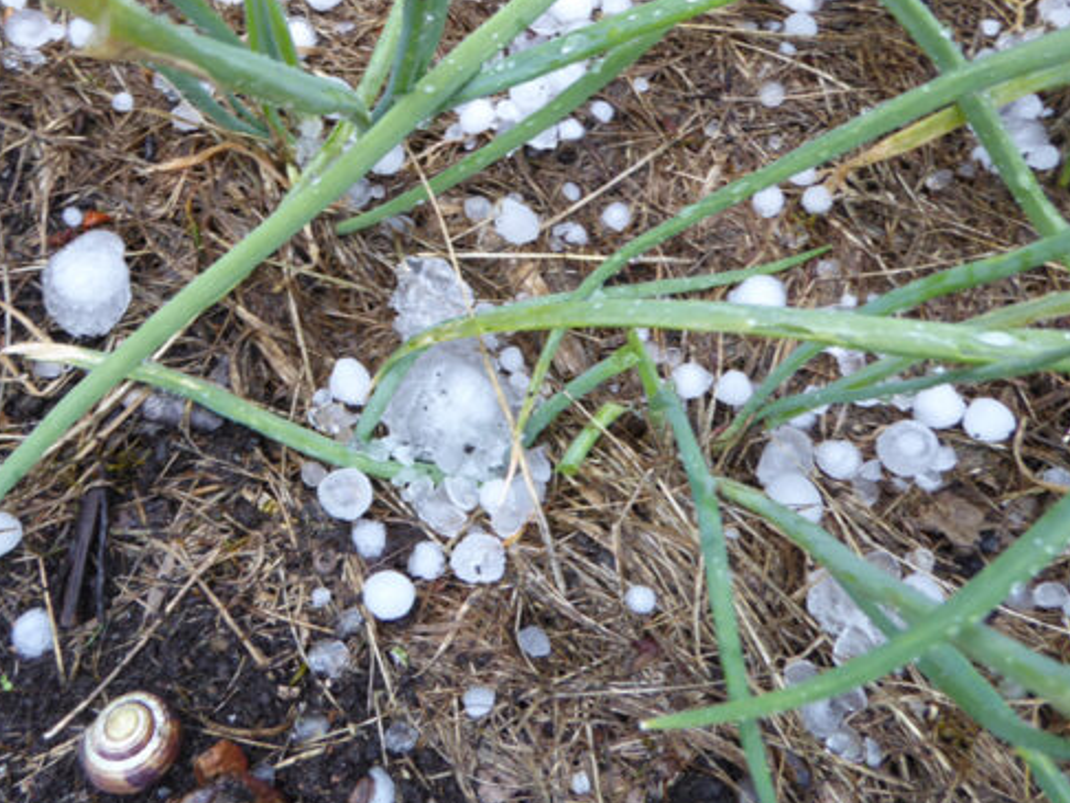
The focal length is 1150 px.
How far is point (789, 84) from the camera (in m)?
0.285
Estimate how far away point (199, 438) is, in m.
0.261
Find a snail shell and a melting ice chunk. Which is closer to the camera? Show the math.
Snail shell: at (130, 744), depth ~ 22.9 cm
Melting ice chunk: at (452, 412), depth ~ 26.1 cm
Comparison: 22.9 < 26.1
Closer: snail shell
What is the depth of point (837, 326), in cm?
18.2
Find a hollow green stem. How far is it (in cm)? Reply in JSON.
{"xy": [716, 573], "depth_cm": 21.4}
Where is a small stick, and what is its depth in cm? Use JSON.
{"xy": [80, 557], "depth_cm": 25.3}
